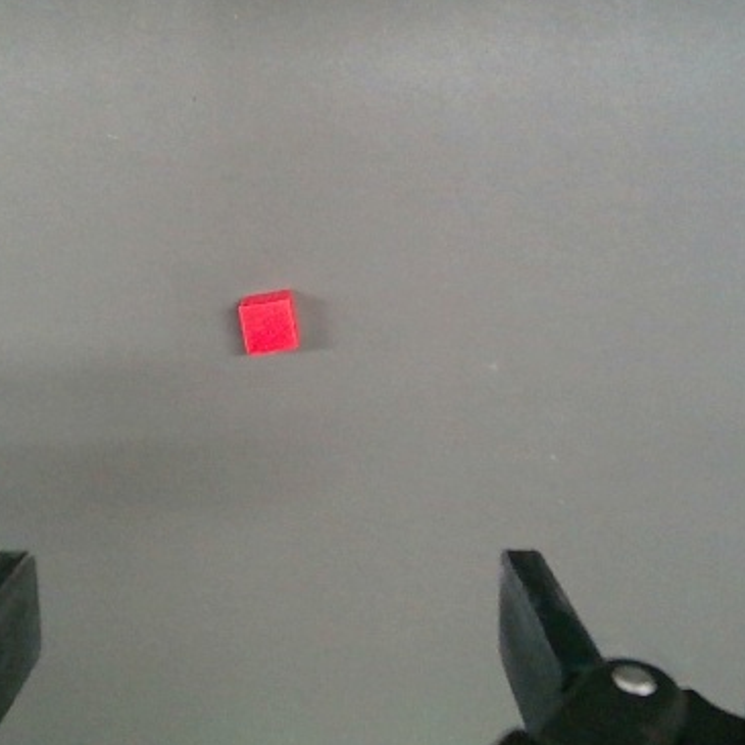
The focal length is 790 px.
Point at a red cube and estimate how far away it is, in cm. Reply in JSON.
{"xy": [270, 329], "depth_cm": 55.4}
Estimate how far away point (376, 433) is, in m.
0.60
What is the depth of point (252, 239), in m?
0.57
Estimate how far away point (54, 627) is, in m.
0.64
